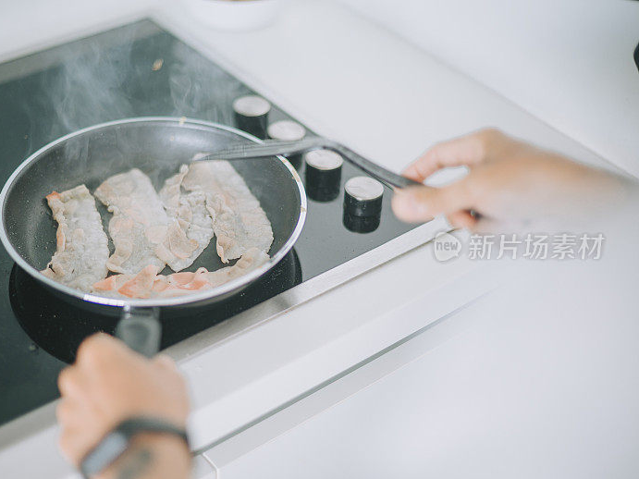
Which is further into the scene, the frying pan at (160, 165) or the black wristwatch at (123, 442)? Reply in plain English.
The frying pan is the more distant one.
